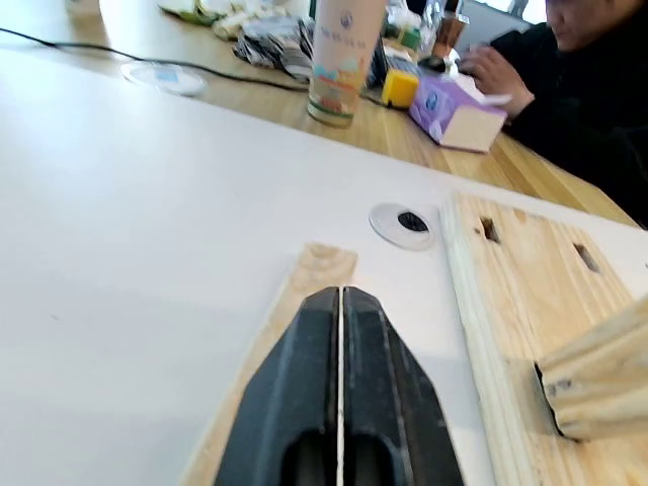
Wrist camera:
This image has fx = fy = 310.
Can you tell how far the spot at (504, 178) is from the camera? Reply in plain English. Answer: The depth of the spot at (504, 178) is 400 mm.
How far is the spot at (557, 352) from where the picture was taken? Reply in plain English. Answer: The spot at (557, 352) lies at roughly 143 mm from the camera.
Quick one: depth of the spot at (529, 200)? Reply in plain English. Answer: From where the picture was taken, the spot at (529, 200) is about 366 mm away.
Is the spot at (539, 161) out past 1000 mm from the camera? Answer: No
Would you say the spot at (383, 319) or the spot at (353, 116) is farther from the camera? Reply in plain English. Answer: Checking the spot at (383, 319) against the spot at (353, 116), the farther from the camera turns out to be the spot at (353, 116).
